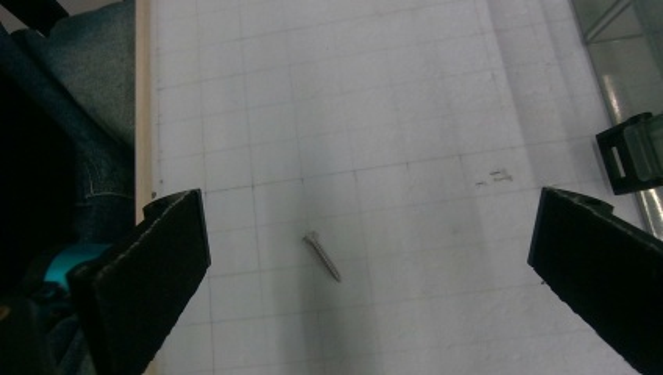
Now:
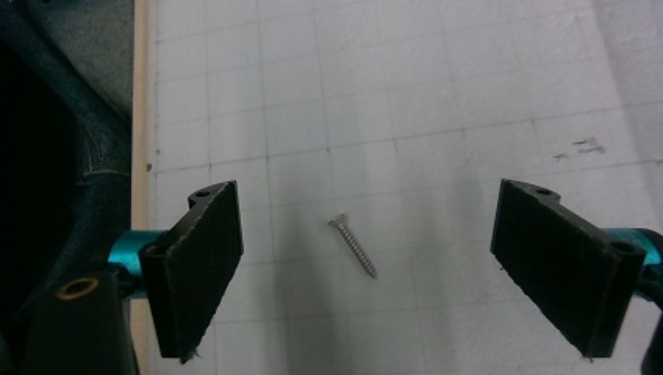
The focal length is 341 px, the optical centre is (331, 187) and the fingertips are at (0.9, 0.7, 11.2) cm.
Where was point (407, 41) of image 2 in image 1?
[364, 91]
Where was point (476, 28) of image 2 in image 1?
[417, 82]
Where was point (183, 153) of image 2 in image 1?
[183, 183]
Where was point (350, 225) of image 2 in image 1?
[320, 240]
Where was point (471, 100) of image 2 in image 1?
[414, 140]
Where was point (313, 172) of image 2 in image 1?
[290, 198]
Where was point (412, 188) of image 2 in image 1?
[368, 209]
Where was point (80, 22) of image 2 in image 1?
[79, 58]
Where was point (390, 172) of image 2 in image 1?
[351, 197]
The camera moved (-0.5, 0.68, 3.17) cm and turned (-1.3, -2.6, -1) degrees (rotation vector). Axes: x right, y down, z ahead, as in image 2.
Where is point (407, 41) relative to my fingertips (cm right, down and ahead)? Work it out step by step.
In image 1: (364, 91)
Lens distortion: small
Without the rotation = (364, 91) rotated by (1.3, 2.6, 1) degrees = (382, 83)
Disparity in y = 83 − 41 = 42 px
Pixels from centre = 83 − 187 = -104 px
Depth = (focal length × move down − pixels from centre × move ahead) ÷ disparity = (341 × 0.68 − (-104) × 3.17) ÷ 42 = (231.88 − (-329.68)) ÷ 42 = 561.56 ÷ 42 = 13.4 cm
Right of the camera = (x − centre x) × depth ÷ focal length = (407 − 331) × 13.4 ÷ 341 = 3.0 cm
Down from the camera = (y − centre y) × depth ÷ focal length = (41 − 187) × 13.4 ÷ 341 = -5.7 cm
Offset = (right, down, depth) − fingertips = (3.0, -5.7, 13.4) − (0.9, 0.7, 11.2) = (2.1, -6.4, 2.2) cm
Between the fingers? no
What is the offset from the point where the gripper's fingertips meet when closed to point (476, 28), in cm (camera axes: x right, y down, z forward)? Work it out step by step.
In image 1: (417, 82)
Lens distortion: small
Without the rotation = (417, 82) rotated by (1.3, 2.6, 1) degrees = (436, 74)
Disparity in y = 74 − 28 = 46 px
Pixels from centre = 74 − 187 = -113 px
Depth = (focal length × move down − pixels from centre × move ahead) ÷ disparity = (341 × 0.68 − (-113) × 3.17) ÷ 46 = (231.88 − (-358.21)) ÷ 46 = 590.09 ÷ 46 = 12.8 cm
Right of the camera = (x − centre x) × depth ÷ focal length = (476 − 331) × 12.8 ÷ 341 = 5.4 cm
Down from the camera = (y − centre y) × depth ÷ focal length = (28 − 187) × 12.8 ÷ 341 = -6.0 cm
Offset = (right, down, depth) − fingertips = (5.4, -6.0, 12.8) − (0.9, 0.7, 11.2) = (4.5, -6.7, 1.6) cm
Between the fingers? no
